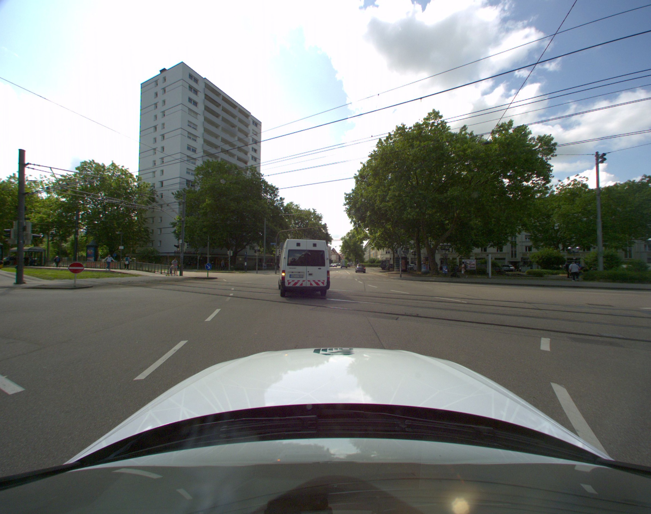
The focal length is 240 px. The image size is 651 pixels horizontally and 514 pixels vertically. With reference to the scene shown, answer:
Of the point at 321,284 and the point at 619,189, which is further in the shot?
the point at 619,189

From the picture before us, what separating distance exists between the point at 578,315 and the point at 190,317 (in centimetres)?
1050

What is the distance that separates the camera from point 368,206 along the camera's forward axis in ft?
91.1

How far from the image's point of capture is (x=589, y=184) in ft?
148

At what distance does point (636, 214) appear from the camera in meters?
39.2

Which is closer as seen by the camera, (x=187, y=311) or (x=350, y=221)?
(x=187, y=311)

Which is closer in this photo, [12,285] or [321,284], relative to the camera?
[321,284]

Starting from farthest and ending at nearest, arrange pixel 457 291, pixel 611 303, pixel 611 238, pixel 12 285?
1. pixel 611 238
2. pixel 12 285
3. pixel 457 291
4. pixel 611 303

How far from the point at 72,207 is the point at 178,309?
6229 centimetres

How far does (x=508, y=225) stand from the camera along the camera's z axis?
897 inches

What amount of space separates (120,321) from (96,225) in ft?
186

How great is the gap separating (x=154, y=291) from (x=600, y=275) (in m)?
33.3

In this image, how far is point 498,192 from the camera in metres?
23.7

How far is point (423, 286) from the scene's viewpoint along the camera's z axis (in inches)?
601

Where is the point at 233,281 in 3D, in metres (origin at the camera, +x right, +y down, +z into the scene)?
(-6.82, 1.83, 17.20)

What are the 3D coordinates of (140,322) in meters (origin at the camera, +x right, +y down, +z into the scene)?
(-4.67, 1.63, 5.98)

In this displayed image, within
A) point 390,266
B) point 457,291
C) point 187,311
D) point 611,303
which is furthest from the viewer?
point 390,266

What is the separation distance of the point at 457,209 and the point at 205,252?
182 ft

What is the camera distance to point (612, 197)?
139 ft

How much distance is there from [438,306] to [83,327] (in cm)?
953

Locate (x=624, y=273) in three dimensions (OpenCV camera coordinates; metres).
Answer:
(24.82, 1.50, 20.52)

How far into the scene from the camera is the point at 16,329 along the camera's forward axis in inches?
214

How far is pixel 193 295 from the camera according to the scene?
33.8 feet
